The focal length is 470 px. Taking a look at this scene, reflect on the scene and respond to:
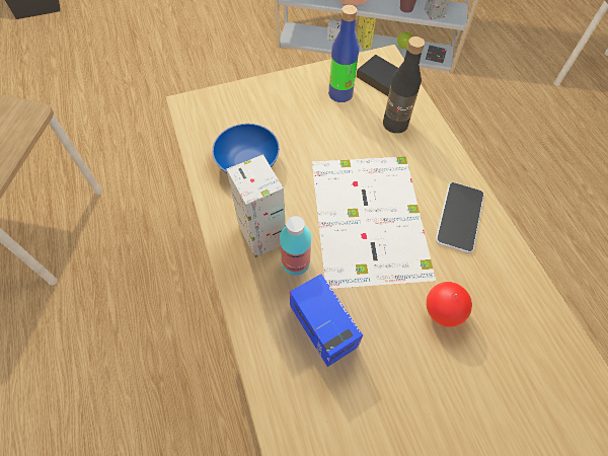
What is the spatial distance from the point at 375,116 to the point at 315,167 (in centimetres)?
20.9

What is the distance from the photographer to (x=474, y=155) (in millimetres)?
1942

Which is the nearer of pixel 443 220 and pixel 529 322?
pixel 529 322

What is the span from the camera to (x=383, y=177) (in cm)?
100.5

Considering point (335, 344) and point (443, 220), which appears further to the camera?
point (443, 220)

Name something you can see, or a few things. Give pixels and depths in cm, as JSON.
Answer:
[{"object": "box", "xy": [377, 74], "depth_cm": 112.2}, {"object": "bottle", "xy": [404, 89], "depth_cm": 94.9}]

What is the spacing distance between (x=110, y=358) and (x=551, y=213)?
5.490 ft

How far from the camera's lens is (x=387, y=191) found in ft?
3.243

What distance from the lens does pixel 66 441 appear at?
141.3cm

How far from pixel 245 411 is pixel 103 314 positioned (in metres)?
0.580

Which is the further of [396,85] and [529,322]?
[396,85]

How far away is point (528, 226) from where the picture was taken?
1.778 metres

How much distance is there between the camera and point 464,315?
2.619 ft

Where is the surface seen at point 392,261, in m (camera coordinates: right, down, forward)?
(0.172, 0.065, 0.908)

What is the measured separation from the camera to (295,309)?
829 mm

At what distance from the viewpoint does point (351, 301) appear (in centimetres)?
86.9

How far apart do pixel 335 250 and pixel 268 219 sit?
174mm

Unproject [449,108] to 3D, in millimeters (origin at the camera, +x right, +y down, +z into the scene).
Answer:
(653, -533, 2070)
